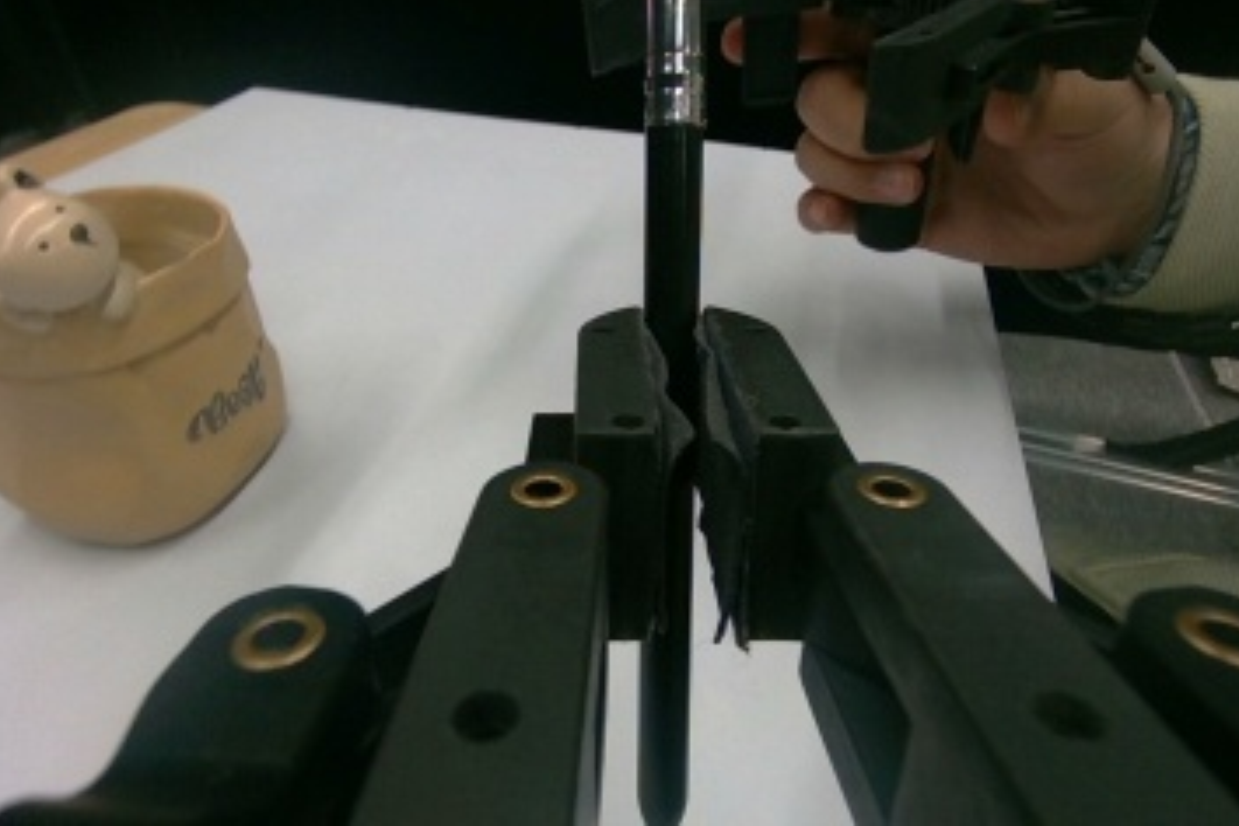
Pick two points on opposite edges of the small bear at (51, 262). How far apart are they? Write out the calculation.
Real size: about 3.3 cm
Edge pixels: (21, 328), (81, 201)
Size in the image = sqrt((81 - 21)^2 + (328 - 201)^2) = 140 px
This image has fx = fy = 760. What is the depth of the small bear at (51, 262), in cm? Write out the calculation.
Distance from the camera = focal length * real size / size in the image = 760 * 3.3 / 140 = 17.9 cm
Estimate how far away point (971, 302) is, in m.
0.35
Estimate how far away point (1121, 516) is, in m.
1.02
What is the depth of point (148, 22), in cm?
103.5
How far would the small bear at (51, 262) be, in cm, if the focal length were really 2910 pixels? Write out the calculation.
Distance from the camera = focal length * real size / size in the image = 2910 * 3.3 / 140 = 68.6 cm
